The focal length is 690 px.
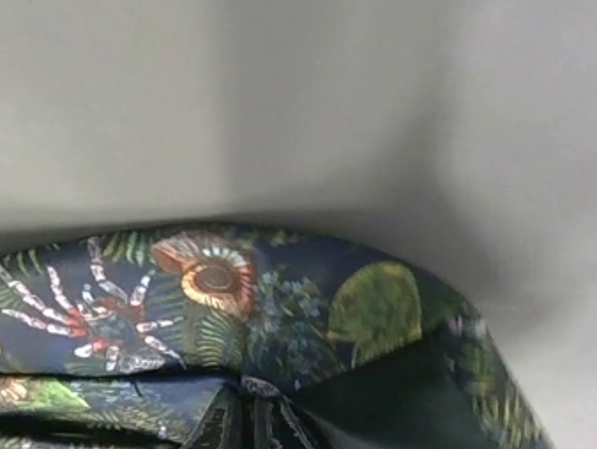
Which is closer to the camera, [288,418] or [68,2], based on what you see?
[68,2]

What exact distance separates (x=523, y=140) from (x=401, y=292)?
0.107 feet

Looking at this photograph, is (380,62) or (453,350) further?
(453,350)

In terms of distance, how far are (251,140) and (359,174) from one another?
1.8 cm

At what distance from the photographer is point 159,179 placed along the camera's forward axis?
0.111m

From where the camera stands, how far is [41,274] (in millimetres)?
123

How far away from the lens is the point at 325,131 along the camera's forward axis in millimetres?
104

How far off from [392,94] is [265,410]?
0.194 feet

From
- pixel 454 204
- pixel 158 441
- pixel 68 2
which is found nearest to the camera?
pixel 68 2

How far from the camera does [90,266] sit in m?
0.121

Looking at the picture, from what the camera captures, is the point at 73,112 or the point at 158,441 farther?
the point at 158,441

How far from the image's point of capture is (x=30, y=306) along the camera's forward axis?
0.128m

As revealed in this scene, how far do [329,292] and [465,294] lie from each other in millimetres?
29

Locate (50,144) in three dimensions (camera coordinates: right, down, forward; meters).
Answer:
(-0.038, -0.012, 0.107)

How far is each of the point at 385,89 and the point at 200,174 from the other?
3.2 cm

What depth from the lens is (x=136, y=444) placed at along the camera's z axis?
0.519ft

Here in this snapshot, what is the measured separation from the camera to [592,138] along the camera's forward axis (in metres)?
0.104

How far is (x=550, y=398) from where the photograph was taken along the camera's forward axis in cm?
16.0

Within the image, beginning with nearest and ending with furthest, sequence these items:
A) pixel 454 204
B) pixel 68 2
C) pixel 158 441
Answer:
pixel 68 2 → pixel 454 204 → pixel 158 441

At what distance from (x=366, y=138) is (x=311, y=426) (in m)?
0.058

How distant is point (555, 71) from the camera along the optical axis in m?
0.096

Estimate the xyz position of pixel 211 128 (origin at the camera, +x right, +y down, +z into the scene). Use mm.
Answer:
(-13, -14, 104)

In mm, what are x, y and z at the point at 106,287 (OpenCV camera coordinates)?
(-35, 11, 123)
